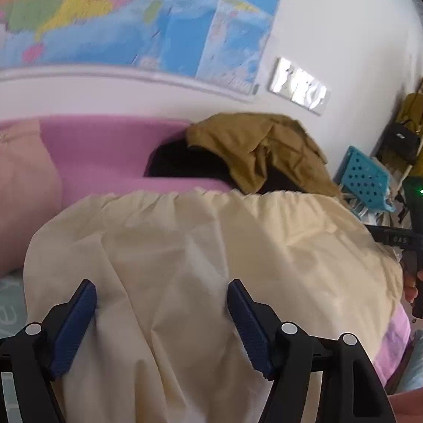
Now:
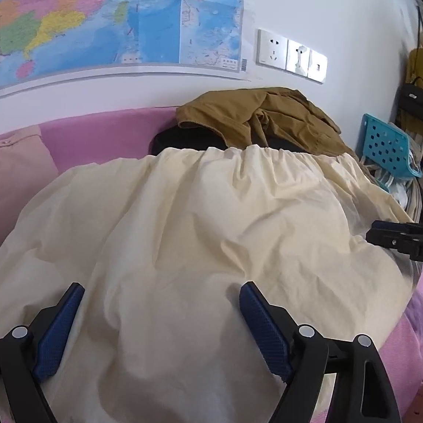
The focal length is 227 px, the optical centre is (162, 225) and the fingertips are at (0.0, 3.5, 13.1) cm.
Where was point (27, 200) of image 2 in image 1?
[38, 224]
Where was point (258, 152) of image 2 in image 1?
[279, 202]
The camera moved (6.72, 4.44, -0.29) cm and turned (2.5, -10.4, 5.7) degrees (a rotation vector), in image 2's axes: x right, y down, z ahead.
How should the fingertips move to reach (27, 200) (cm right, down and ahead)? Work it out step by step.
In image 1: (38, 224)
Lens distortion: too large to triangulate
Estimated depth: about 23.2 cm
Right of the camera: about -15.9 cm
Down from the camera: about -3.0 cm
Offset = (right, down, depth) - fingertips = (-15.9, -3.0, 23.2) - (0.0, 3.5, 13.1) = (-15.9, -6.5, 10.1) cm
Between the fingers? no
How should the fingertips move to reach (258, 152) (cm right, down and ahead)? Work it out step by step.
In image 1: (279, 202)
Lens distortion: large, but it has little effect on this depth
Without the rotation = (279, 202) rotated by (-2.5, 10.4, -5.7) degrees = (334, 195)
Parallax in x = 334 - 258 = 76 px
Pixels from centre = 334 - 162 = 172 px
Depth = (focal length * move right - pixels from centre * move ahead) / parallax = (227 * 6.72 - 172 * (-0.29)) / 76 = (1525.44 - (-49.88)) / 76 = 1575.32 / 76 = 20.7 cm
Right of the camera: about 9.8 cm
Down from the camera: about -7.5 cm
Offset = (right, down, depth) - fingertips = (9.8, -7.5, 20.7) - (0.0, 3.5, 13.1) = (9.8, -11.0, 7.6) cm
Between the fingers? no
